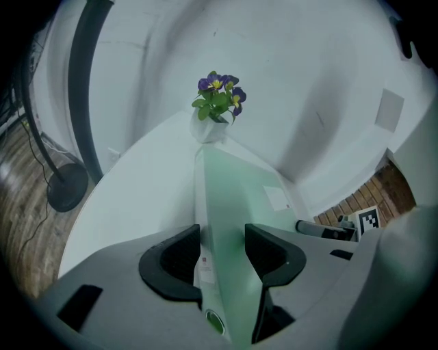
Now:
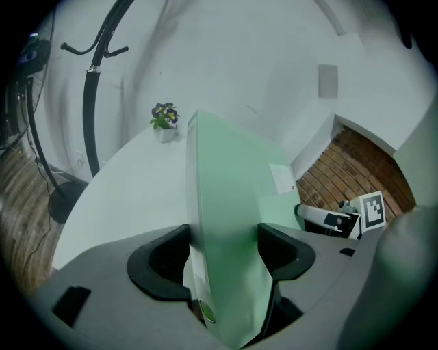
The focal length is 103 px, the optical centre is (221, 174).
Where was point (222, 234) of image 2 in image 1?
moved
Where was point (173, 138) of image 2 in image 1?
[219, 138]
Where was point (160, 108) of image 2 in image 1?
[216, 81]
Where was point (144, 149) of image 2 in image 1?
[175, 156]
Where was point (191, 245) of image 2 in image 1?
on the gripper
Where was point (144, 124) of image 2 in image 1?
[171, 105]
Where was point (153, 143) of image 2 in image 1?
[190, 144]
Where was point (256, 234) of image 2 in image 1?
on the gripper
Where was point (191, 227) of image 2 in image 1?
on the gripper
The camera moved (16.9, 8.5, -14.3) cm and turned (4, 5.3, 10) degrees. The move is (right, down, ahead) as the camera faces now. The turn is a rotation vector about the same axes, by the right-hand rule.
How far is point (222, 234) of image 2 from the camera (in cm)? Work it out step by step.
Match in image 1: it moved, so can't triangulate
Depth ≈ 7.6 cm
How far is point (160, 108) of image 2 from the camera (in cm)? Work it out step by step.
Match in image 1: (216, 81)
Lens distortion: too large to triangulate
Depth ≈ 30.1 cm
